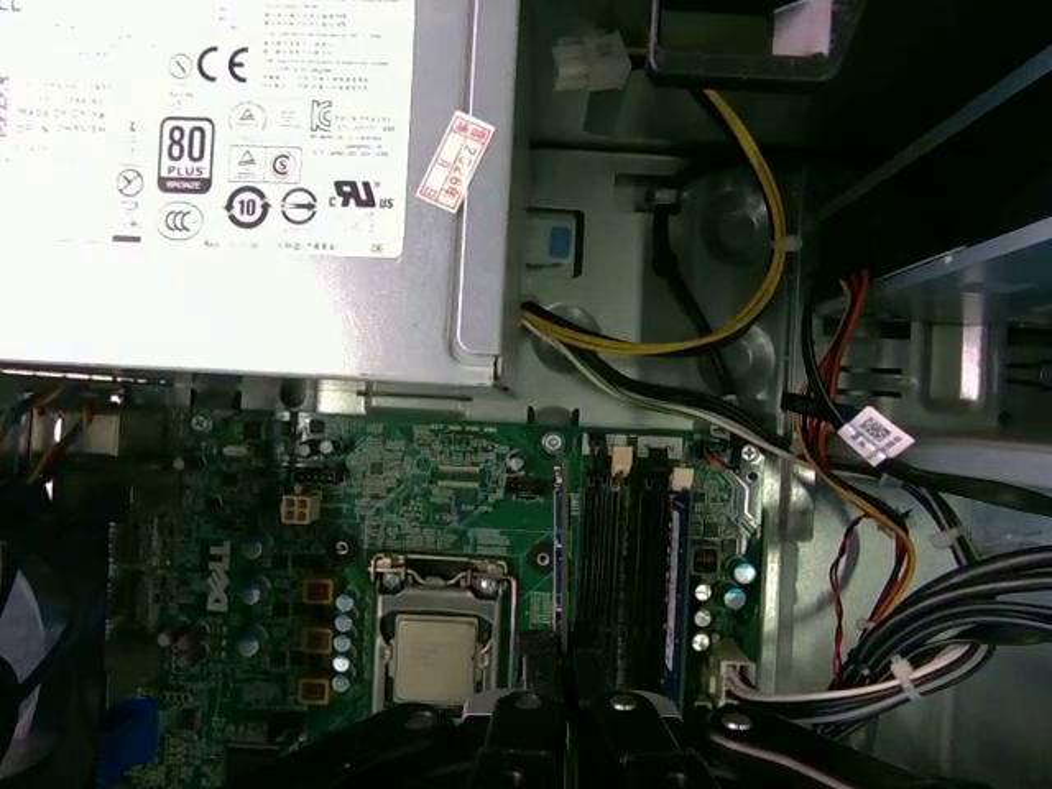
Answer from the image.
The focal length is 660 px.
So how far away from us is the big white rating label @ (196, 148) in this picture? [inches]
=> Approximately 4.0 in
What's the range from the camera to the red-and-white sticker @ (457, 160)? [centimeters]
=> Approximately 10.1 cm
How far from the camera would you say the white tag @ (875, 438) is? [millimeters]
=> Approximately 162 mm
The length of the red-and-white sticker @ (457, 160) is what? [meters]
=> Approximately 0.015 m
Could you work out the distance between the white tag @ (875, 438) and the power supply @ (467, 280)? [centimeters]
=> Approximately 11.8 cm
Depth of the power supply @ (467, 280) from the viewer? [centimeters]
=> Approximately 10.1 cm
